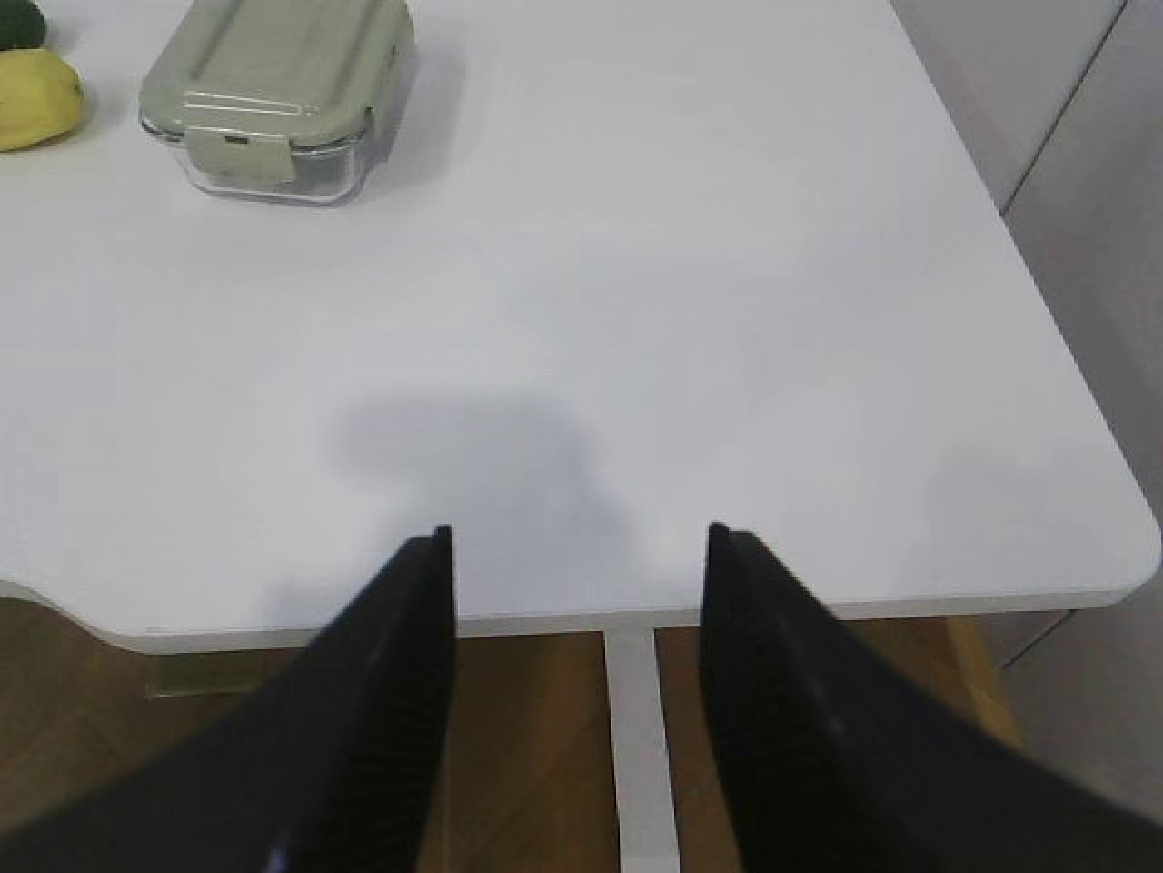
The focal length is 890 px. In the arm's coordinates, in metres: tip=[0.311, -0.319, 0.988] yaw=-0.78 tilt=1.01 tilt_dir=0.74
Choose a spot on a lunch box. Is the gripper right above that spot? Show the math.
Lunch box: at (278, 93)
Going straight down, the gripper lands at: (514, 816)
Offset right in the image ≈ -0.112 m
Offset up in the image ≈ 0.286 m
Image right, in the arm's axes = (cos(yaw), sin(yaw)) = (cos(-0.78), sin(-0.78)) = (0.711, -0.703)
Image up, in the arm's axes = (-sin(yaw), cos(yaw)) = (0.703, 0.711)
Move = offset right × image right + offset up × image up = -0.112 × (0.711, -0.703) + 0.286 × (0.703, 0.711) = (0.121, 0.282) m
Target = tip + move = (0.311, -0.319) + (0.121, 0.282) = (0.432, -0.037) m
Length of the move = √(0.121² + 0.282²) = 0.307 m
Lined up (within 0.02 m)? 0.307 ≥ 0.02, so no
